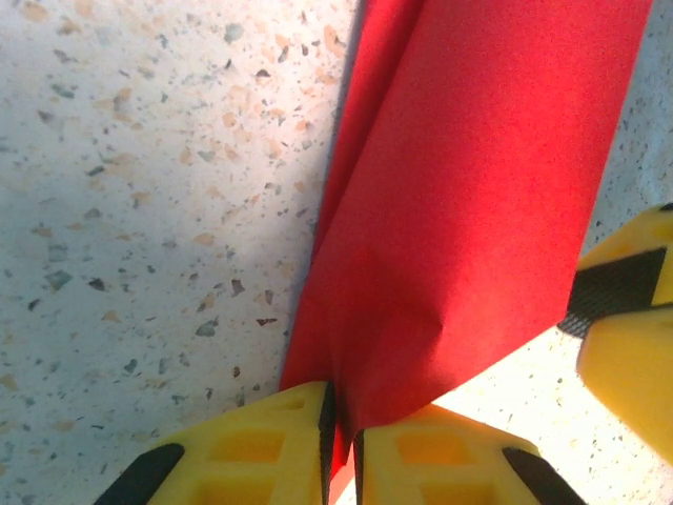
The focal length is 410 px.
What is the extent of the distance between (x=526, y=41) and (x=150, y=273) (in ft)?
0.250

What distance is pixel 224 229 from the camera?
0.256 feet

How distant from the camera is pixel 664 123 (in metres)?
0.143

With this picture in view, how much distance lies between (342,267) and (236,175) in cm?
2.7

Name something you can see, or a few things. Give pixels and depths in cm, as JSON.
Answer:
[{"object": "paper plane", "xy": [463, 189], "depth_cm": 6.8}]

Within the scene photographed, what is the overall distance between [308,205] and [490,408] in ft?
0.303

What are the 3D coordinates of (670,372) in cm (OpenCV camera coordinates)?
(5.4, 2.0, 6.6)

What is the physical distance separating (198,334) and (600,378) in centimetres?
7.8

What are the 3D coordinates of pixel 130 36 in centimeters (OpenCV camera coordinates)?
(-3.3, -3.4, 6.4)

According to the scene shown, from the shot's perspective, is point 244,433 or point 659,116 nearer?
point 244,433

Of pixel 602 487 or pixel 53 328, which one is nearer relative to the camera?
pixel 53 328

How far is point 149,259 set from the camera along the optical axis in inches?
2.86

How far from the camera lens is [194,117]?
0.071 m

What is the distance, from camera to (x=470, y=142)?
6.9cm

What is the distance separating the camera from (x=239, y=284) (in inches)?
3.21

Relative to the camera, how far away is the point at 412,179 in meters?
0.071

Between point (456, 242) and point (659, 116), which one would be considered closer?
point (456, 242)

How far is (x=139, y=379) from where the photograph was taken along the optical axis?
3.00 inches
